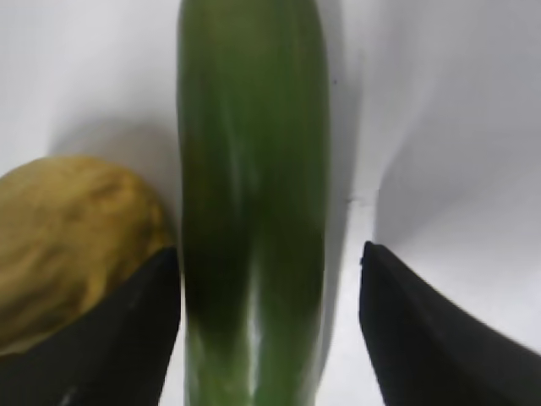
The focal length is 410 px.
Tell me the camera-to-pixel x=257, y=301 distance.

10.3cm

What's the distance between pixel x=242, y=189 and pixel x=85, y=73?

8.0cm

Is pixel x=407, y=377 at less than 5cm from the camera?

No

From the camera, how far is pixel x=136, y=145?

14.3cm

